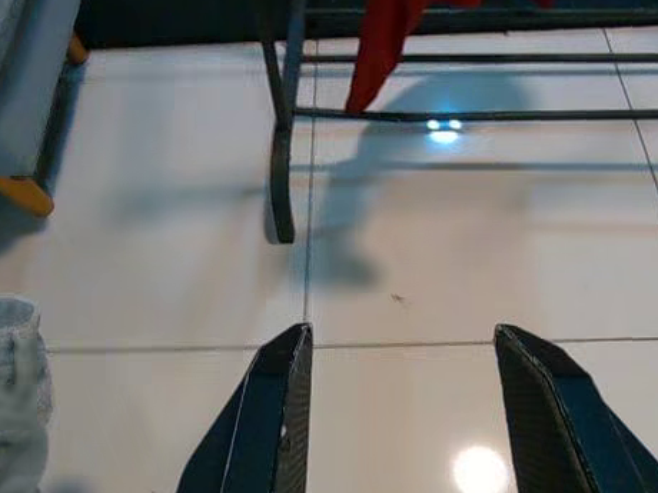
> Need the closer of point [600, 110] and point [7, 400] to the camera.
Point [7, 400].
> Am I right that point [331, 45] is closer to the camera than point [349, 440], or not? Reply YES or NO.
NO.
> Report the depth value at point [198, 263].
Around 834 mm.
